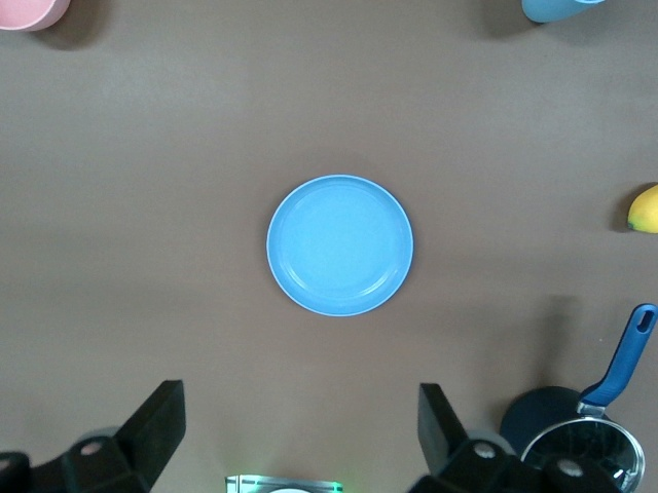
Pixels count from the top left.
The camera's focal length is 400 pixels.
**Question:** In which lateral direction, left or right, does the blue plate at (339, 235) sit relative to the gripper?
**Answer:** Right

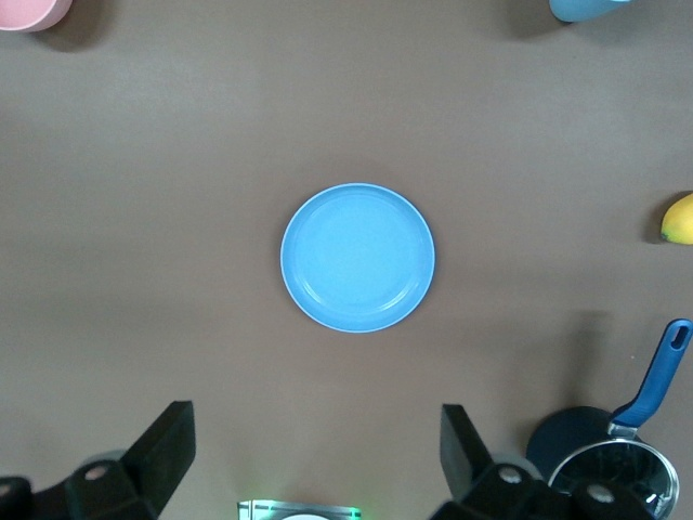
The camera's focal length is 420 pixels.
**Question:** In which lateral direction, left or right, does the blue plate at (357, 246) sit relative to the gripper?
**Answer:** Right

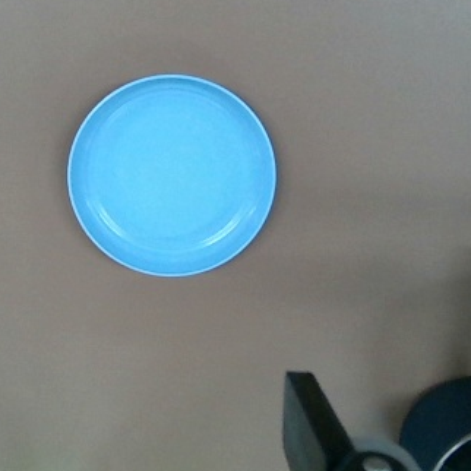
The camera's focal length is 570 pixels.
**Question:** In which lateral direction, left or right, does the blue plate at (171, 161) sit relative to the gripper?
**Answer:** Right

